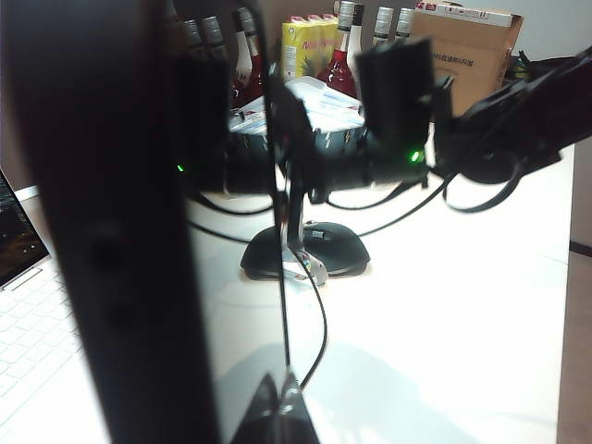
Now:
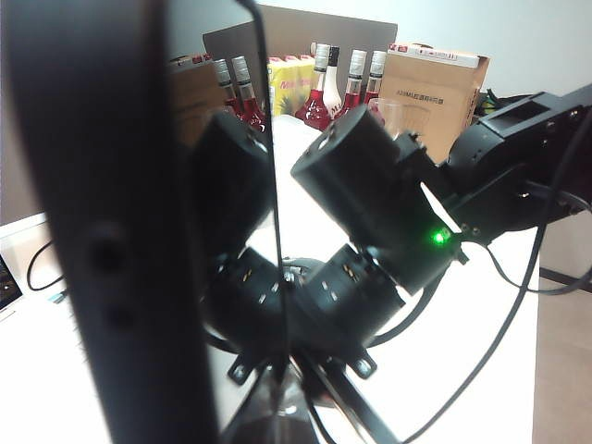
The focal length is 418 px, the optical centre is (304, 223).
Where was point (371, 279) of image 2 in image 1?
moved
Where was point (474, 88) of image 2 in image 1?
[505, 49]
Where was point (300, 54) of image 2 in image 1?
[323, 13]
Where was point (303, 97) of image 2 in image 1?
[326, 59]
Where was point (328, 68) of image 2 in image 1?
[353, 28]
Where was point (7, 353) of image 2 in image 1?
[35, 310]
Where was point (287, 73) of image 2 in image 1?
[309, 33]
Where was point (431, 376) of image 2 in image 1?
[454, 342]
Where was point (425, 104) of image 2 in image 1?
[453, 66]
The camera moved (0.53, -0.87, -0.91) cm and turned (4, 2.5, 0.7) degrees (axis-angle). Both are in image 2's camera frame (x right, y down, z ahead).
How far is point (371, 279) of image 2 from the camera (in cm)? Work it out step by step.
Same point in image 1: it moved, so can't triangulate
Estimated depth ≈ 26.2 cm
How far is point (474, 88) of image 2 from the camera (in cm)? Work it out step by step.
Same point in image 1: (505, 49)
Lens distortion: small
Without the rotation = (505, 49) rotated by (-4, -2.5, -0.7) degrees = (476, 83)
Disparity in y = 83 - 88 = -5 px, too small to triangulate
Estimated depth ≈ 110.6 cm
